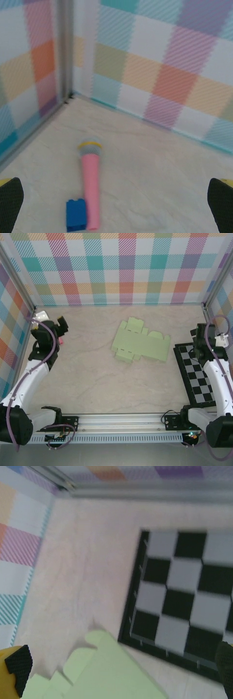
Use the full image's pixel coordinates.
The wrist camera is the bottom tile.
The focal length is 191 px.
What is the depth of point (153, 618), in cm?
26.7
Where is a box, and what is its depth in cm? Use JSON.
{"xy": [108, 670], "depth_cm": 34.3}
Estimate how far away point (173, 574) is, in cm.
26.0
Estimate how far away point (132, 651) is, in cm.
32.3
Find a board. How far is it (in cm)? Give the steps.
Position in the image: (210, 587)
Edges: (198, 531), (198, 673)
Span in pixels = 673 − 531 = 142 px
Physical span ≈ 18.0 cm
Distance from the camera = focal length × physical span / span in pixels = 191 × 18.0 / 142 = 24.2 cm
